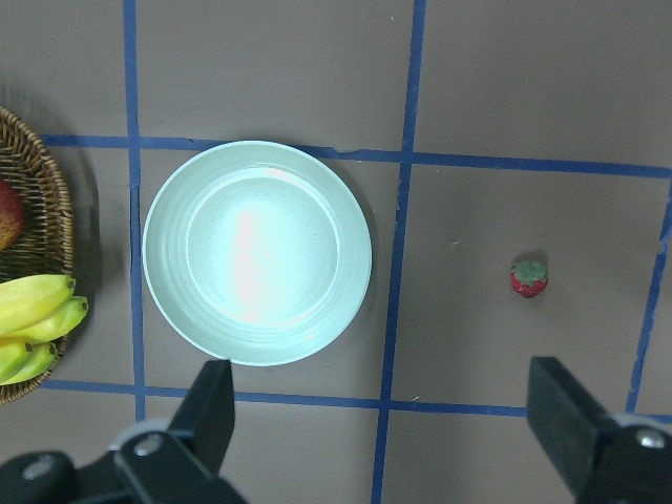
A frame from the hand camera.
Input: Is the camera more than 200 mm away from the point at (538,298)? (Y/N)
Output: Y
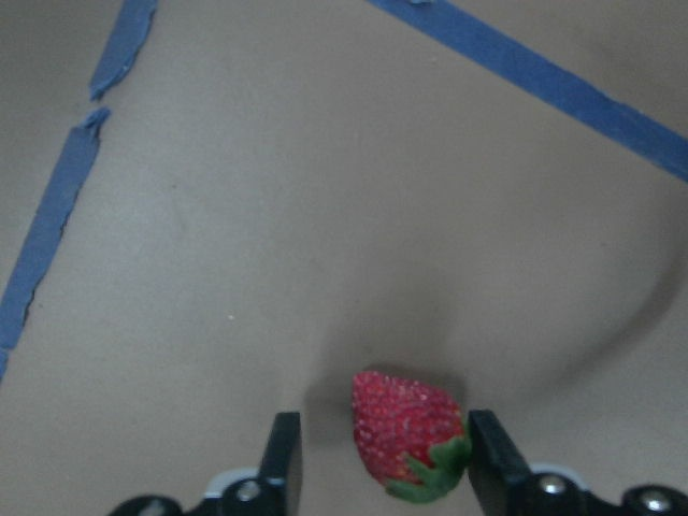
Input: Is the camera more than 90 mm away from the point at (510,117)? (Y/N)
Output: Y
